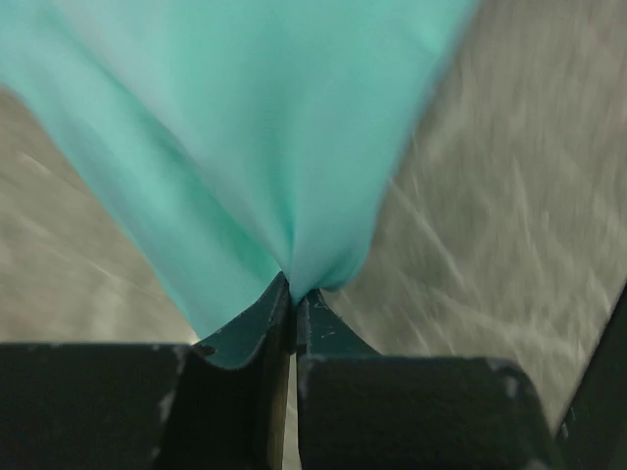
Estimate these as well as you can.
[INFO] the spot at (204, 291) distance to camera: 10.1 inches
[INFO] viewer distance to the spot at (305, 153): 10.8 inches
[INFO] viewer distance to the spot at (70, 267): 10.5 inches
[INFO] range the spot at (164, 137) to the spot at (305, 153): 4.0 inches
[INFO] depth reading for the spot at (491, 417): 1.2 inches
